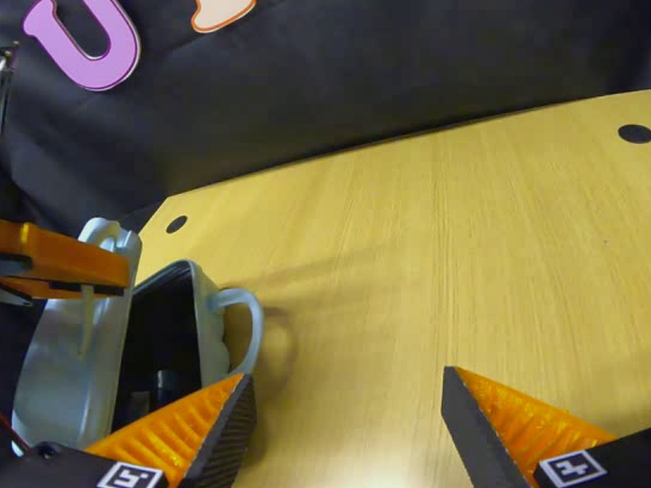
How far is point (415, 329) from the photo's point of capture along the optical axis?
1.248 ft

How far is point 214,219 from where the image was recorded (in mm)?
716

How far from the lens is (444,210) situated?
0.487 metres

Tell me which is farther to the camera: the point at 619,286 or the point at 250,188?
the point at 250,188

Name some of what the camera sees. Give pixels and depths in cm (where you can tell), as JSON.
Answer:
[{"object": "wooden worktop", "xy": [534, 257], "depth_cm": 37.5}, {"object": "suitcase", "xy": [70, 364]}]

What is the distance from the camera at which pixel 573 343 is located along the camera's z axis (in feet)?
0.944

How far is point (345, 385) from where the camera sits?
363 mm

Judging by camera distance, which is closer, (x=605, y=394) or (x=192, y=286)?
(x=605, y=394)

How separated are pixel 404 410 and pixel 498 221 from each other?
0.273 metres

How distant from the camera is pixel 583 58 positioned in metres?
0.466

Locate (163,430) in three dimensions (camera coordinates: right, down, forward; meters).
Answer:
(-0.053, 0.069, 0.103)

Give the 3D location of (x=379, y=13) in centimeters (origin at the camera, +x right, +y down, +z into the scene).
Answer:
(7.9, -40.1, 48.6)

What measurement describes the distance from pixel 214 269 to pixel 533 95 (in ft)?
2.078

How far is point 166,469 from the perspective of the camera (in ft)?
0.266

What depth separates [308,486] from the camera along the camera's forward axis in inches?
11.46

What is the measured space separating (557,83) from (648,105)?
183 mm

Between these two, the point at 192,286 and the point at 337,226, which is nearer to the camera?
the point at 192,286

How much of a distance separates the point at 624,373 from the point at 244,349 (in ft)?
1.349
